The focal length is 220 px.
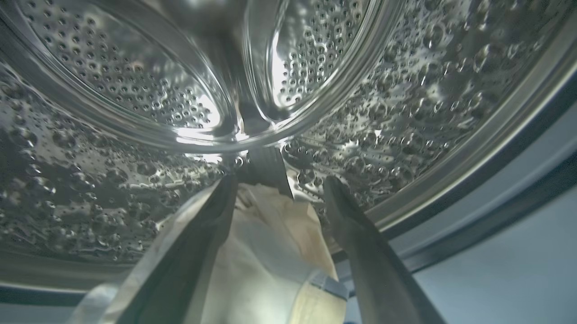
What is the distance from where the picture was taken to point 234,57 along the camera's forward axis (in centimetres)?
32.1

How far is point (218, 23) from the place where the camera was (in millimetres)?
289

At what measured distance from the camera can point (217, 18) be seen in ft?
0.929
